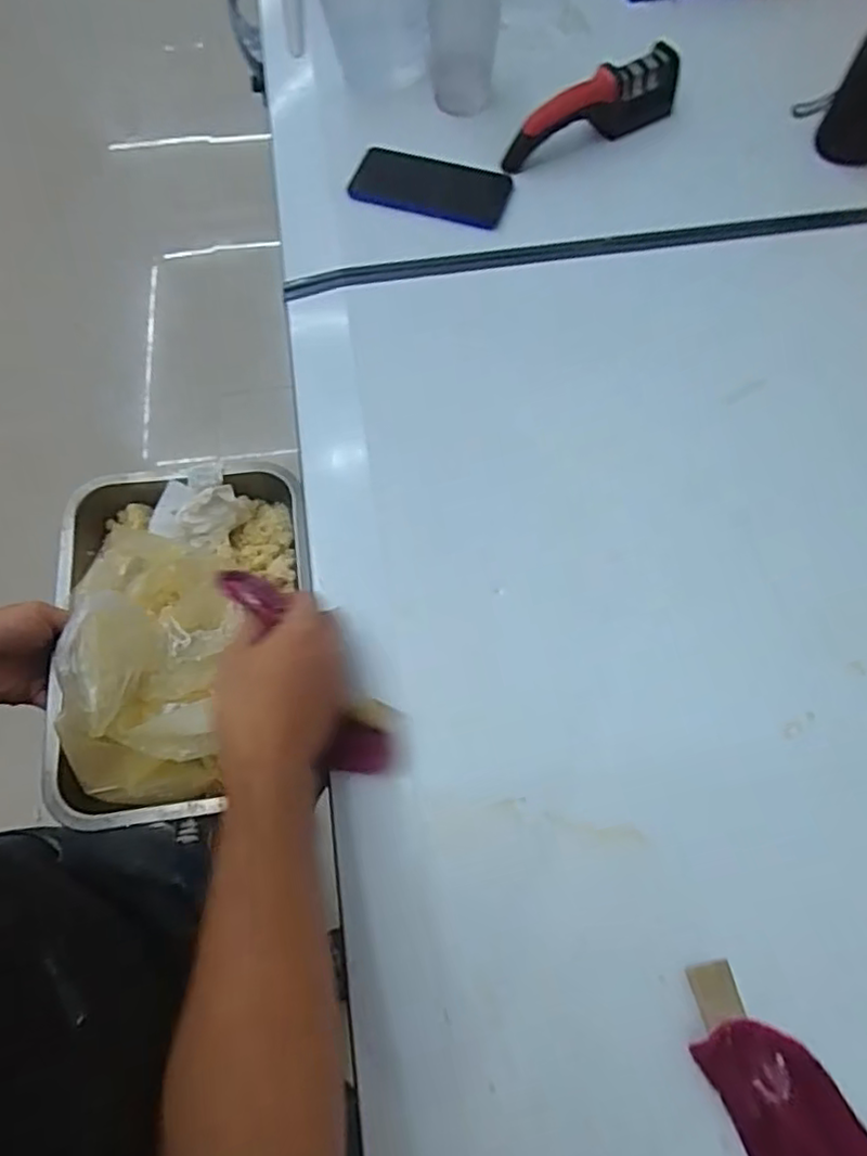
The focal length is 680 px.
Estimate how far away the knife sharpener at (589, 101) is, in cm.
73.1
